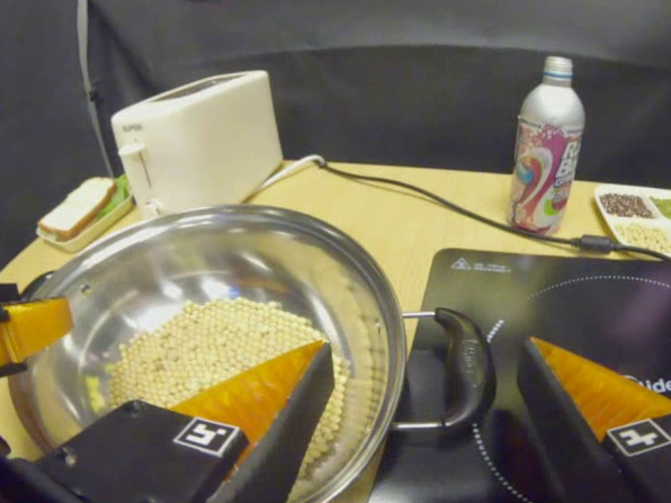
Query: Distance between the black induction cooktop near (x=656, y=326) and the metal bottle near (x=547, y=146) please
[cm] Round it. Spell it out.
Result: twenty-one centimetres
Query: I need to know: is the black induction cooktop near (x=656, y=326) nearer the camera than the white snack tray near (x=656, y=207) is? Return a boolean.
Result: true
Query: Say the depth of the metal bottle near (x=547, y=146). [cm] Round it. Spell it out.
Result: twenty-eight centimetres
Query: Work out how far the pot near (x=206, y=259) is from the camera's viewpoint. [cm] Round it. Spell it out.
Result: twenty-eight centimetres
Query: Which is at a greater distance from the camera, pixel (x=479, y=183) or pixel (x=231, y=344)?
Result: pixel (x=479, y=183)
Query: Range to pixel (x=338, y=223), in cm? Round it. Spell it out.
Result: forty-one centimetres
